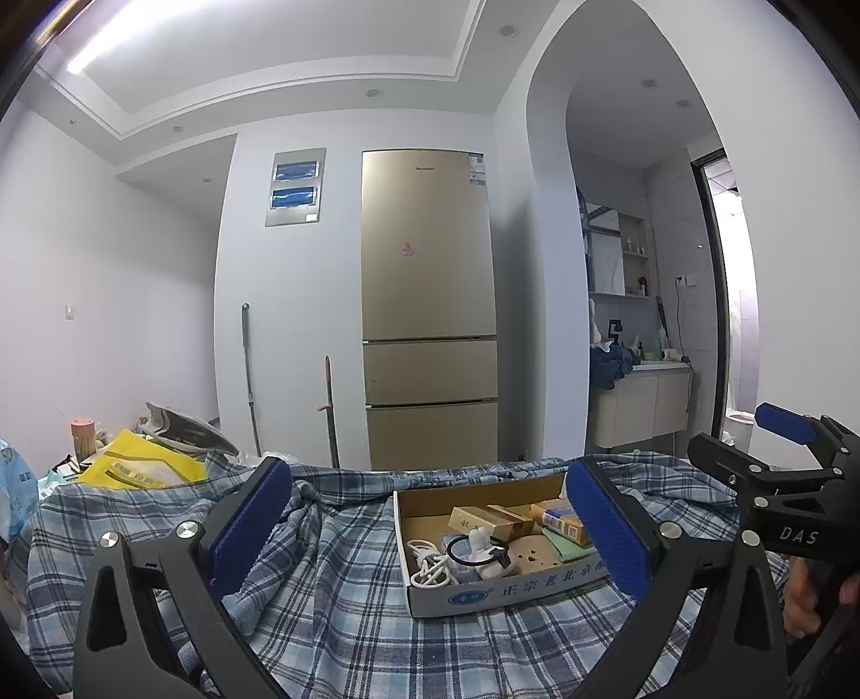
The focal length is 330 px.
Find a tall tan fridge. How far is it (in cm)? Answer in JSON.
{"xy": [428, 297], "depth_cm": 125.3}
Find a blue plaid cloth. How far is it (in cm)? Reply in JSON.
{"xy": [321, 610], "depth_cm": 19.8}
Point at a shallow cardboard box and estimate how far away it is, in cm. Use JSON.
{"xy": [422, 513], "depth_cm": 38.9}
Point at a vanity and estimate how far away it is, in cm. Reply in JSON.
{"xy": [646, 404], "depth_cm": 148.0}
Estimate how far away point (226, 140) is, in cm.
156.9
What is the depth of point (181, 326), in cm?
252.7
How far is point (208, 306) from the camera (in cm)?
289.0
